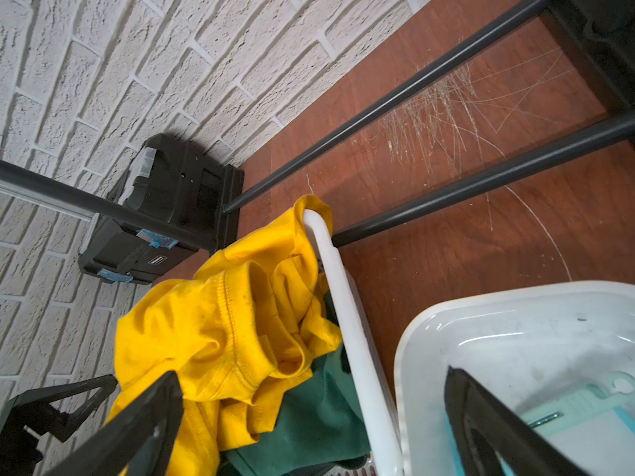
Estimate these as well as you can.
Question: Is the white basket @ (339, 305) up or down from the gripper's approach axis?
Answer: Down

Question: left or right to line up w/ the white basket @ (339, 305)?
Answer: Right

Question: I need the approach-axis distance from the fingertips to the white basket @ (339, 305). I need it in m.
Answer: 0.095 m

